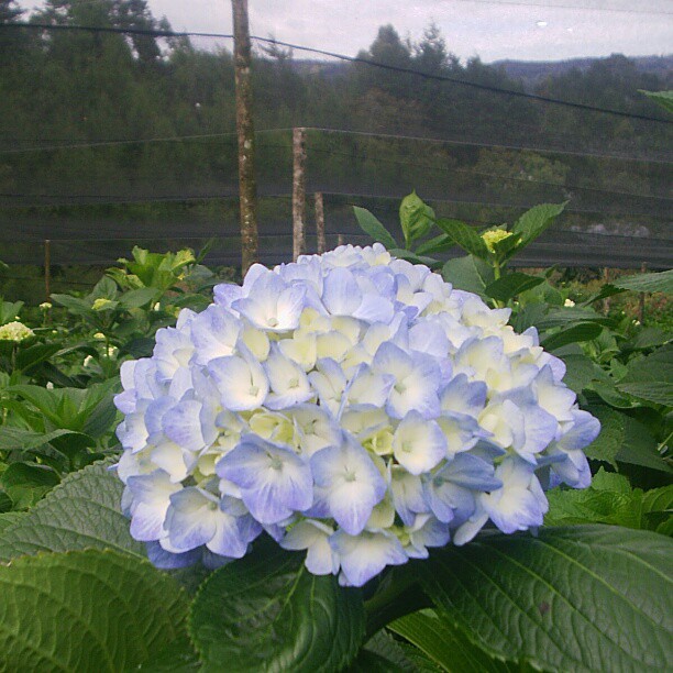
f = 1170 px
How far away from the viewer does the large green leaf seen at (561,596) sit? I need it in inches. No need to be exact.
18 inches
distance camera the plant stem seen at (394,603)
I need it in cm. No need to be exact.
49 centimetres
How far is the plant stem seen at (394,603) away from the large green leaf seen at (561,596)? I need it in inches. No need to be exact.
3 inches
